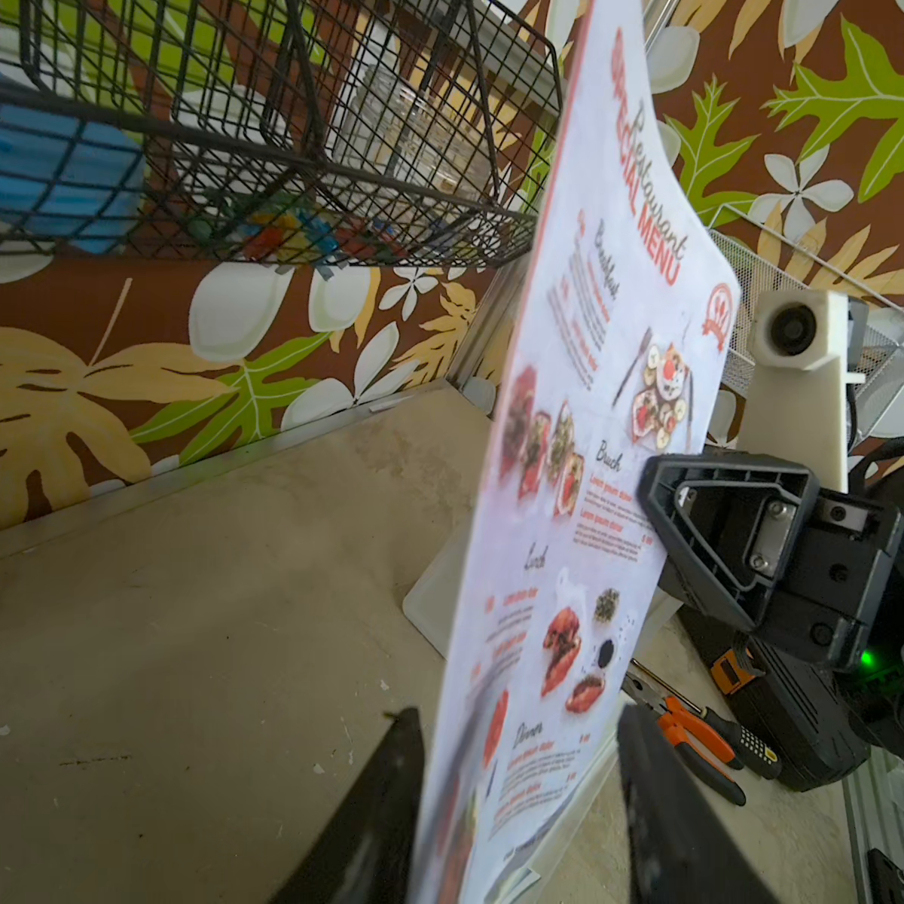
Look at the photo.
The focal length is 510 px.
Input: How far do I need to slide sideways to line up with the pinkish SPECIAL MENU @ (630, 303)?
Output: right by 2.6 centimetres
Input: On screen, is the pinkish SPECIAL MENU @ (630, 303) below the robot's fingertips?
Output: no
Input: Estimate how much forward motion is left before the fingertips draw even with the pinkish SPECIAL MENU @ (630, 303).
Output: 7.0 centimetres
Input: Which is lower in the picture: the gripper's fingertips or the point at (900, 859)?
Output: the point at (900, 859)
